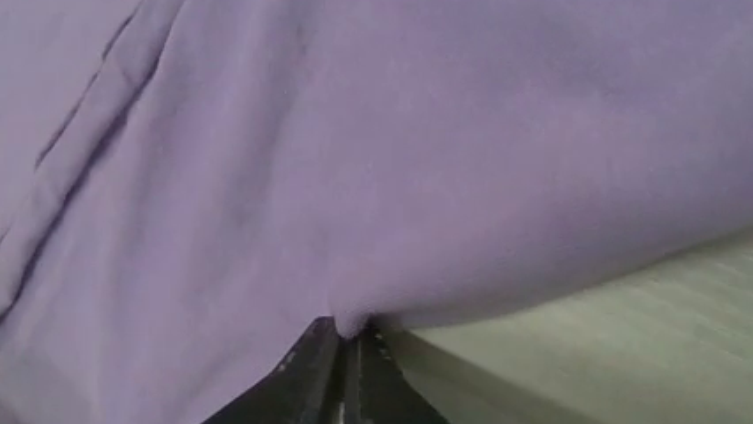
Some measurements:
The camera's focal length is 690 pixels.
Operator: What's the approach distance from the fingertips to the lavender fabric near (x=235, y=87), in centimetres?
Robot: 5.4cm or so.
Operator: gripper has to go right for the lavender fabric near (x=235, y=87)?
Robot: no
